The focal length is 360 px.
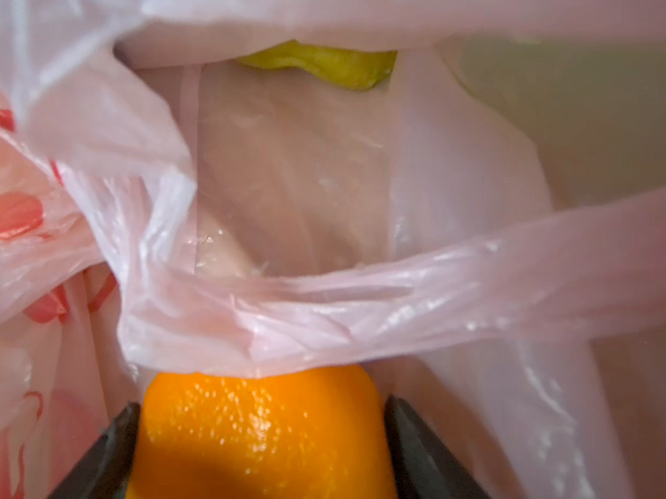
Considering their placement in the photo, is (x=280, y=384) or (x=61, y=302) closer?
(x=280, y=384)

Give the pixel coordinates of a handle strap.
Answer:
(487, 276)

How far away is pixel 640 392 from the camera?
13.1cm

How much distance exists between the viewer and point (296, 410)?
7.9 cm

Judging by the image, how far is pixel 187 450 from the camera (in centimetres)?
7.6

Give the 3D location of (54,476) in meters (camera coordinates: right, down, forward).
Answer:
(-0.096, 0.074, 0.115)

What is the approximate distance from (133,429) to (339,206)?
3.94 inches

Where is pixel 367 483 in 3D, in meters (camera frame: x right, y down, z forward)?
(0.006, 0.044, 0.080)

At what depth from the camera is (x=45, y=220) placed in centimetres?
10.4

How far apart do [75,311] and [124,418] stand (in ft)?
0.231

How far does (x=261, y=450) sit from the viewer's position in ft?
0.249

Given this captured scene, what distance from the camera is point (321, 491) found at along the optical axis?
0.247 feet

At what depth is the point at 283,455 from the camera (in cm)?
7.6

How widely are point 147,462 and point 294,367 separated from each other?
0.121 ft

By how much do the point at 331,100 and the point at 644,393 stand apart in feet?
0.461

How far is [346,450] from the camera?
80 millimetres

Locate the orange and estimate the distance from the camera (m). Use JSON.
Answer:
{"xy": [260, 459], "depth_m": 0.075}
